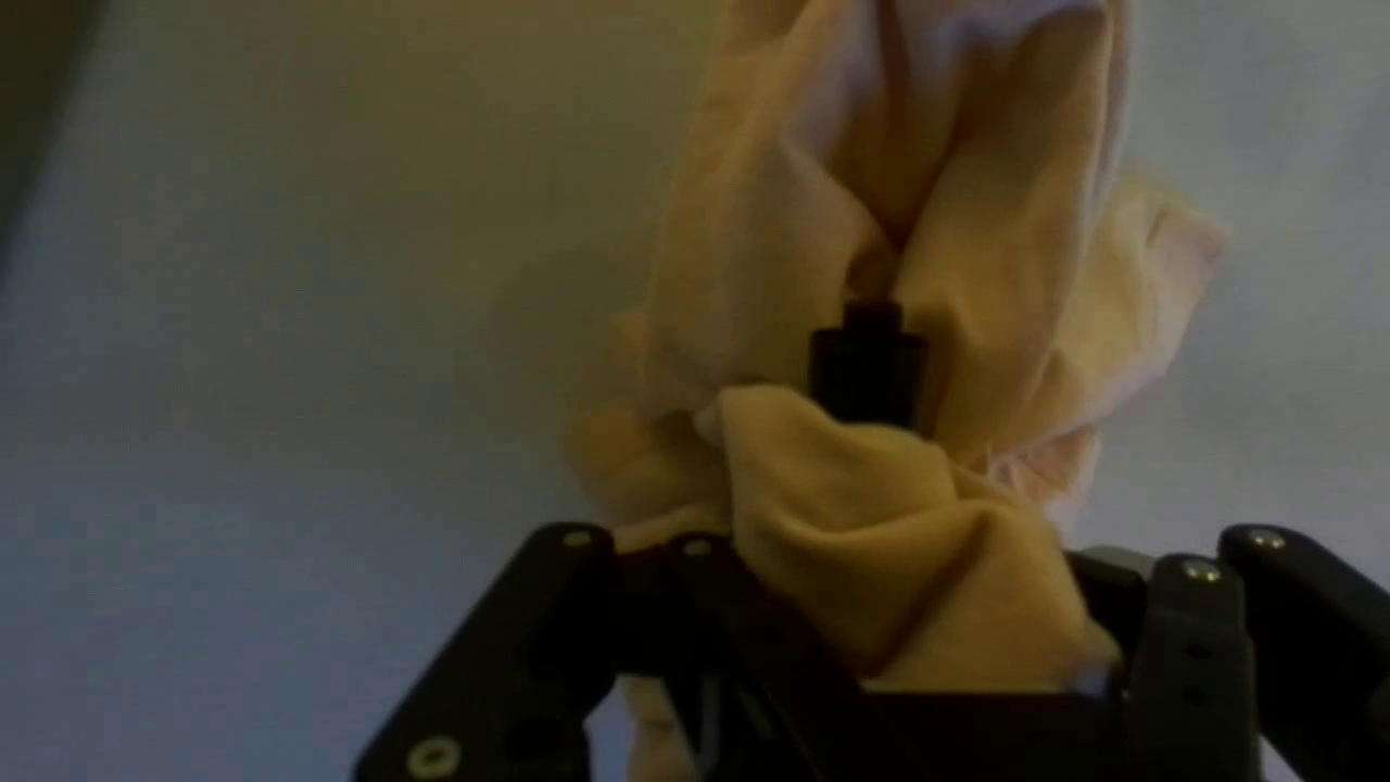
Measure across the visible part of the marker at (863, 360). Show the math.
Actual span ≈ 2.1 cm
Endpoints: (809, 354), (924, 368)
Span in pixels = √((924 - 809)² + (368 - 354)²) = 116 px
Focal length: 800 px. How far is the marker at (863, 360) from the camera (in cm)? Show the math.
Distance from the camera = focal length · actual span / span in pixels = 800 · 2.1 / 116 = 14.5 cm
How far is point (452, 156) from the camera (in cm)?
22.2
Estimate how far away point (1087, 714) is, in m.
0.09
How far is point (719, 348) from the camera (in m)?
0.16
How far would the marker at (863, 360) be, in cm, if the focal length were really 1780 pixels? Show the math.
Distance from the camera = focal length · actual span / span in pixels = 1780 · 2.1 / 116 = 32.2 cm
